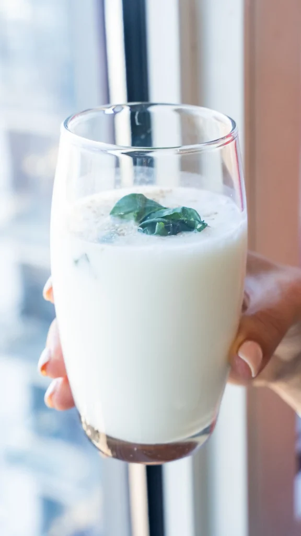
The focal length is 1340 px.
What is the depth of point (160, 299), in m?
0.523
